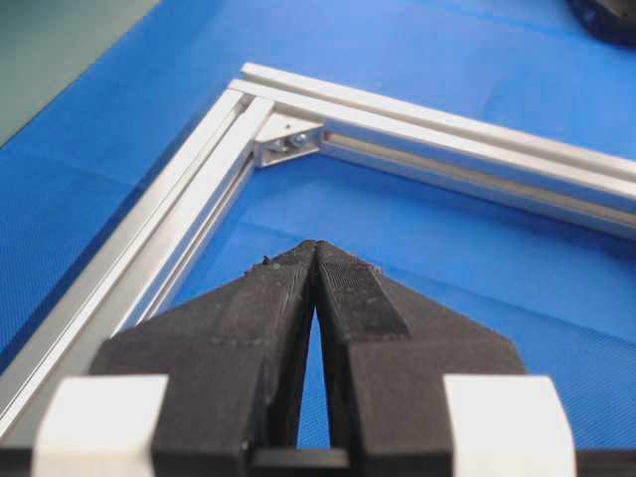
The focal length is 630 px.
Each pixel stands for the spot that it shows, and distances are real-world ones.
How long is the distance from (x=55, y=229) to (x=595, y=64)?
1.231 ft

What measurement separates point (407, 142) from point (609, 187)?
0.334 ft

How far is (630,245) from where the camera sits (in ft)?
1.06

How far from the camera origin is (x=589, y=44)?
0.47m

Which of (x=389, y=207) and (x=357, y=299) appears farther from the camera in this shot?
(x=389, y=207)

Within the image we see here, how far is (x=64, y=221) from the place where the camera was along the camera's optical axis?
1.017ft

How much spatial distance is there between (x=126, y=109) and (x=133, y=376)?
1.074ft

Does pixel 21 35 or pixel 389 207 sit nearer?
pixel 389 207

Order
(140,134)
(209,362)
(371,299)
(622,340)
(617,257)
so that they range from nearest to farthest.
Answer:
(209,362) < (371,299) < (622,340) < (617,257) < (140,134)

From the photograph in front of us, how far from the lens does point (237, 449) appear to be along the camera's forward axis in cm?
6.2

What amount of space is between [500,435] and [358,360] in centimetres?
1.8

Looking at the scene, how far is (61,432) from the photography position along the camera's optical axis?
64 millimetres

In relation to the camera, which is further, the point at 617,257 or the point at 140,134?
the point at 140,134

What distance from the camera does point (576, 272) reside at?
1.010 ft

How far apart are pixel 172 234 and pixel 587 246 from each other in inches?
8.12

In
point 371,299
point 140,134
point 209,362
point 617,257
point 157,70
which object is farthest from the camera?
point 157,70

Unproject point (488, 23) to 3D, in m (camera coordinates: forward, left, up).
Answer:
(0.476, -0.137, 0.160)

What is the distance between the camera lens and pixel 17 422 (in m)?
0.21

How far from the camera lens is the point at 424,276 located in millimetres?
300

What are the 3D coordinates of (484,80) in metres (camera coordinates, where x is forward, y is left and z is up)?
(0.421, -0.119, 0.103)

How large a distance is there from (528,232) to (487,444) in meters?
0.28

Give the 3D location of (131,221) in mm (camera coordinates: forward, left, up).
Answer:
(276, 76, 6)

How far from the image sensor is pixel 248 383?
7.0 cm
